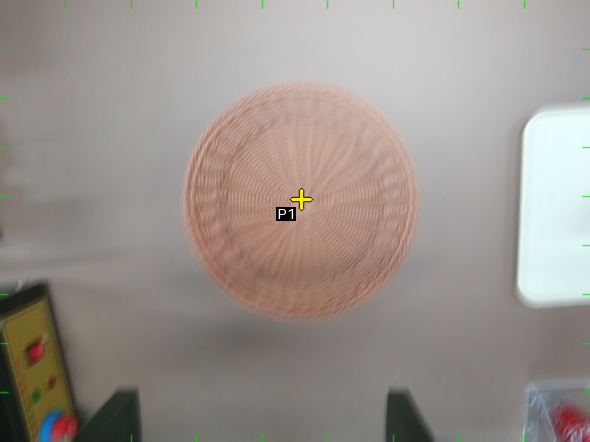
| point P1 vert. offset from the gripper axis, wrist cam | Up: 6.8 cm |
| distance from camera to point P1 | 56.6 cm |
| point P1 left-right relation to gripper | Right |
